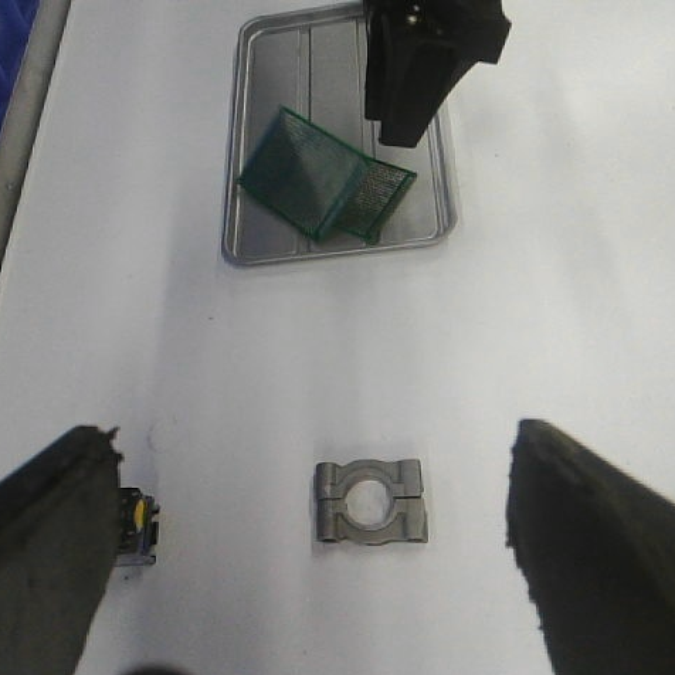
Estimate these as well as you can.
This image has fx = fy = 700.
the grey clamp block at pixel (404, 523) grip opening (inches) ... 2.0
